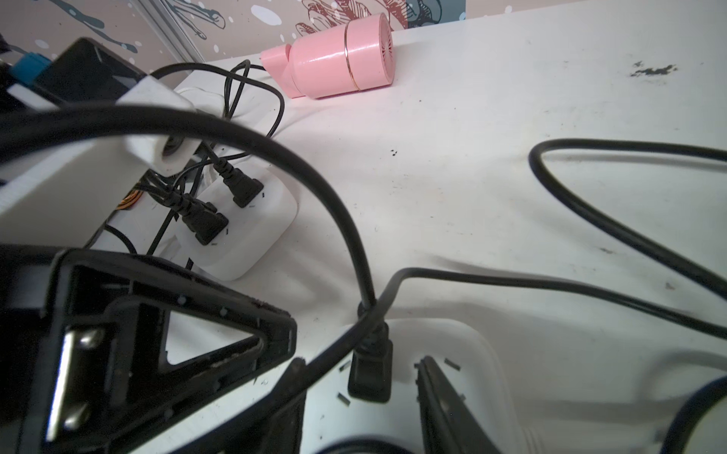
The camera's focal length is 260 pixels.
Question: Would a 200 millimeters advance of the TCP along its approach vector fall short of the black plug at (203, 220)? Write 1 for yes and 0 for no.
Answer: 0

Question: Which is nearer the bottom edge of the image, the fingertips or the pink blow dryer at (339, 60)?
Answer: the fingertips

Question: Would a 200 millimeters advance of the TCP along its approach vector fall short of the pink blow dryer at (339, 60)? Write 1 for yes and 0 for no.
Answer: 1

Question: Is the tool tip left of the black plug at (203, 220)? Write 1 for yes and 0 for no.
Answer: 0

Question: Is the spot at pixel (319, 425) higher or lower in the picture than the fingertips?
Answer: lower

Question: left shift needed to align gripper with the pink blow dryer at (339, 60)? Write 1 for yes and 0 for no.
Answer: 1

